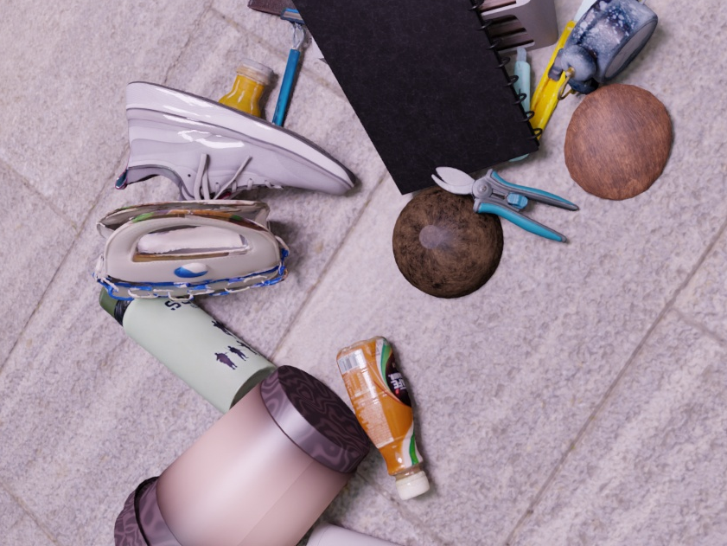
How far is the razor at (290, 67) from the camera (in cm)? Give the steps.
Opposite edges: (294, 8), (283, 126)
Real size across the view ≈ 13.8 cm
Apparent size = √((294 - 283)² + (126 - 8)²) = 119 px
Focal length ≈ 790 px
Distance = focal length × real size / apparent size = 790 × 13.8 / 119 = 91.6 cm
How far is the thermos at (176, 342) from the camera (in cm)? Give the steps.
Opposite edges: (102, 289), (239, 399)
Real size across the view ≈ 20.3 cm
Apparent size = √((239 - 102)² + (399 - 289)²) = 176 px
Distance = focal length × real size / apparent size = 790 × 20.3 / 176 = 91.1 cm
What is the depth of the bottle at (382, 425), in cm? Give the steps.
Opposite edges: (360, 341), (416, 496)
Real size across the view ≈ 17.2 cm
Apparent size = √((416 - 360)² + (496 - 341)²) = 165 px
Distance = focal length × real size / apparent size = 790 × 17.2 / 165 = 82.4 cm
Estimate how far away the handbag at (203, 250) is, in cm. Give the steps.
Opposite edges: (97, 260), (289, 252)
Real size across the view ≈ 20.2 cm
Apparent size = √((289 - 97)² + (260 - 252)²) = 192 px
Distance = focal length × real size / apparent size = 790 × 20.2 / 192 = 83.1 cm
